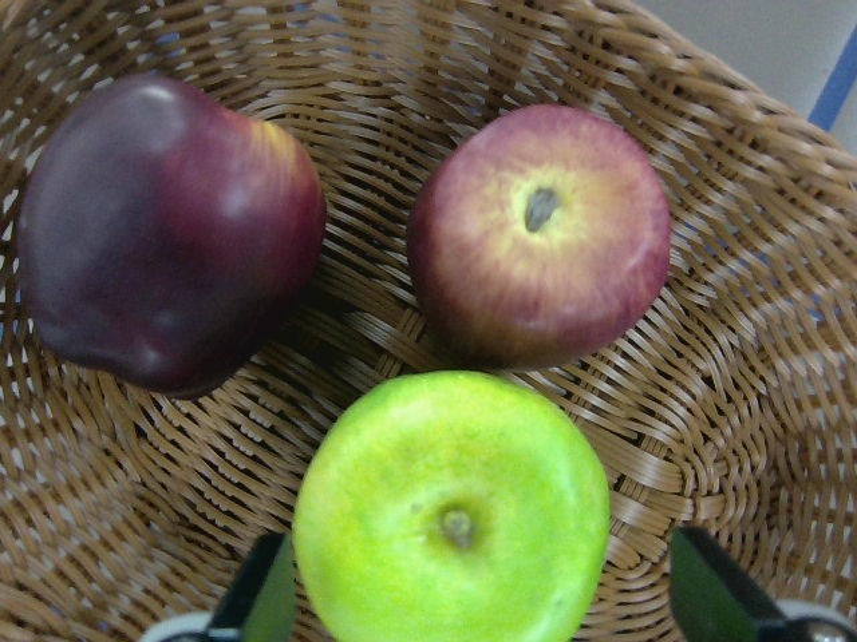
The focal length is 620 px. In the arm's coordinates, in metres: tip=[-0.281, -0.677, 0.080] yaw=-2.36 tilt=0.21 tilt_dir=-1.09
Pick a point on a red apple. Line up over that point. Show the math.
Red apple: pixel (540, 221)
Where the gripper would land: (477, 544)
Gap right in the image ≈ 0.017 m
Gap up in the image ≈ 0.081 m
Image right, in the arm's axes = (cos(yaw), sin(yaw)) = (cos(-2.36), sin(-2.36)) = (-0.710, -0.704)
Image up, in the arm's axes = (-sin(yaw), cos(yaw)) = (0.704, -0.710)
Move = gap right * image right + gap up * image up = 0.017 * (-0.710, -0.704) + 0.081 * (0.704, -0.710) = (0.045, -0.069) m
New position = tip + move = (-0.281, -0.677) + (0.045, -0.069) = (-0.236, -0.746) m
Distance to move = sqrt(0.045^2 + (-0.069)^2) = 0.082 m
Lined up before moving (within 0.02 m)? 0.082 >= 0.02, so no
